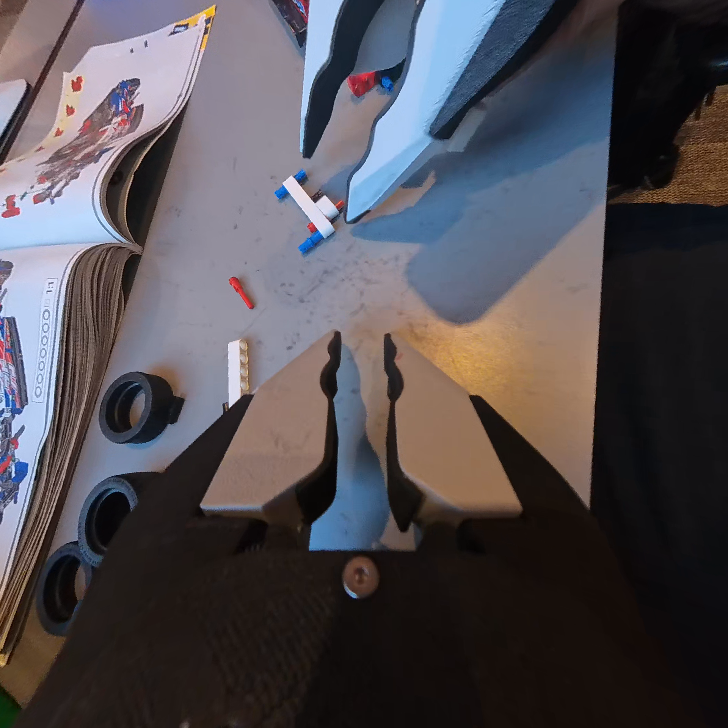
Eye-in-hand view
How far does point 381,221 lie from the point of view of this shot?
17.5 cm.
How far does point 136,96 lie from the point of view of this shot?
29.3 cm.
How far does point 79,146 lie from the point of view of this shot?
26.9 cm.
